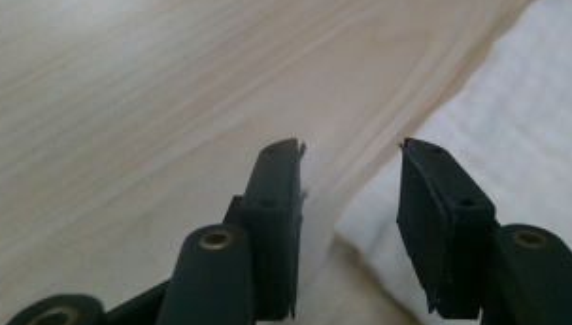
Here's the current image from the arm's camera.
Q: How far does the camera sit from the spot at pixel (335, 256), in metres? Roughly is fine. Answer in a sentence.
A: Looking through the camera, the spot at pixel (335, 256) is about 0.13 m away.
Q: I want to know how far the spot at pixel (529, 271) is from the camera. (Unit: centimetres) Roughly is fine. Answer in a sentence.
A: Seen from the camera, the spot at pixel (529, 271) lies at a depth of 6 cm.
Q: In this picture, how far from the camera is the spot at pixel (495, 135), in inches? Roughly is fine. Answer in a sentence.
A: The spot at pixel (495, 135) appears at a camera distance of 6 in.
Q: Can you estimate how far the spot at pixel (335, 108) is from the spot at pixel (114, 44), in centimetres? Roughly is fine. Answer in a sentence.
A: Measured point to point, the spot at pixel (114, 44) and the spot at pixel (335, 108) are 9 cm apart.
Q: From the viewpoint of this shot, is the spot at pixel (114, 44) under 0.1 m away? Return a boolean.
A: false
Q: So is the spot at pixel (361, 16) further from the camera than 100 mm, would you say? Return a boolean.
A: true
